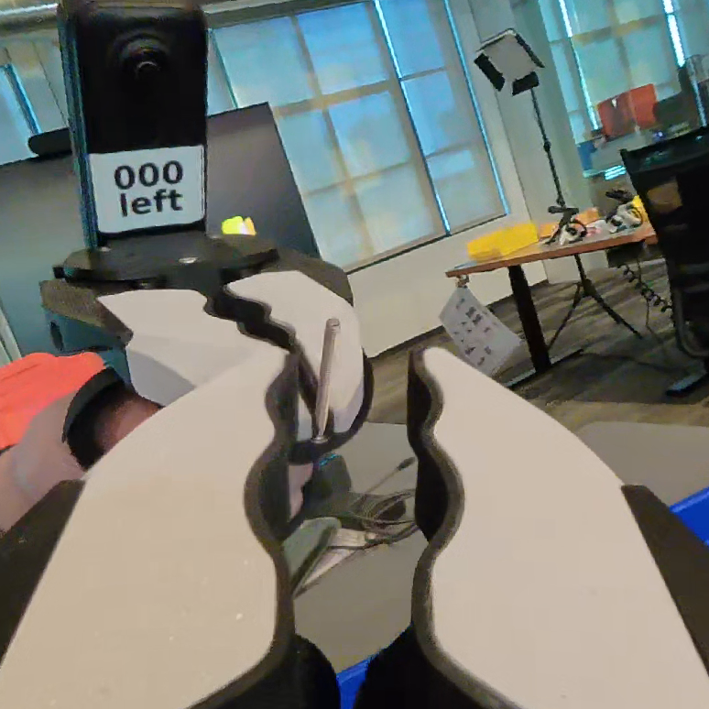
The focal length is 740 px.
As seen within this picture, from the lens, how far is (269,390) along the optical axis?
0.114 metres

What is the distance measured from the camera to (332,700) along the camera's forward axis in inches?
10.01

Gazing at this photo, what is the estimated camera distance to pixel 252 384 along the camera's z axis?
0.376ft

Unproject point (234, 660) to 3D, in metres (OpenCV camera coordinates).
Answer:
(-0.012, 0.030, 0.070)

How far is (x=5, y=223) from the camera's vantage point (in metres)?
3.510

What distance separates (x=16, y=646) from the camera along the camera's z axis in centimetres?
7.0

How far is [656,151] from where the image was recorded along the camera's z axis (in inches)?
81.42

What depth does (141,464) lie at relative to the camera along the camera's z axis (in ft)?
0.316

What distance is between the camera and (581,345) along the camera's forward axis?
428.2cm

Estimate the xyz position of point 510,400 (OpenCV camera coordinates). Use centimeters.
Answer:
(2.4, 0.8, 11.1)

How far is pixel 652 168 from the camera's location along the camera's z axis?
83.13 inches

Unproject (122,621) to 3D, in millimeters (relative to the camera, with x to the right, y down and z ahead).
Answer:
(-24, 28, 73)
